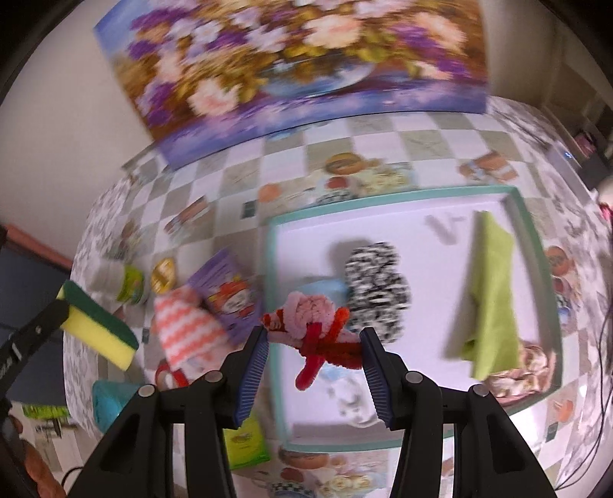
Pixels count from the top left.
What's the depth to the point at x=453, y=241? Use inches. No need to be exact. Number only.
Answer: 8
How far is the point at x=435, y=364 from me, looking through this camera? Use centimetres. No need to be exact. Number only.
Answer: 18
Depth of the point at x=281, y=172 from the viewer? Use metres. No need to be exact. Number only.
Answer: 0.30
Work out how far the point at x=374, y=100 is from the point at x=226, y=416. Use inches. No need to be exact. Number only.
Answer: 15
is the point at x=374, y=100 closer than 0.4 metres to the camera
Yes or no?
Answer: Yes.
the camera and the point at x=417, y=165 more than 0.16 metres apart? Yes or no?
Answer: Yes.
